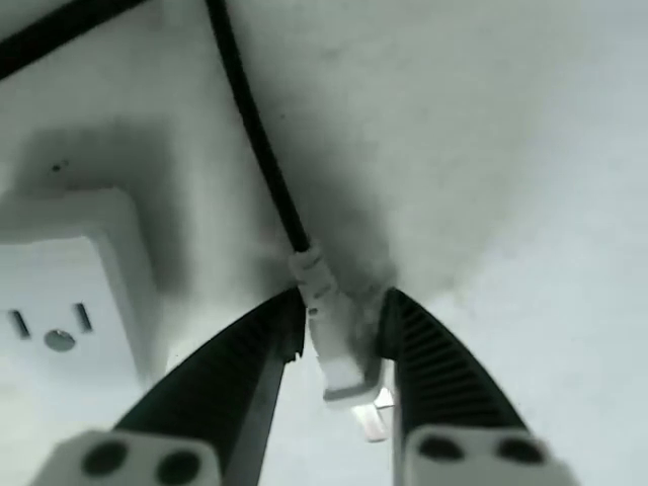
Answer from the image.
Query: From the camera, how far is the white plug near 334,339? A rough figure will do.
Result: ~10 cm
Query: From the camera, how far is the outlet near 61,294? A rough figure will do.
Result: ~8 cm
Query: Which of point 456,350 or point 311,454 is the shorter distance from the camera?
Result: Point 456,350
Query: i need the depth for point 97,70
A rough figure will do.
Result: ~9 cm
Query: the depth at point 569,114? A rough figure will do.
Result: ~10 cm
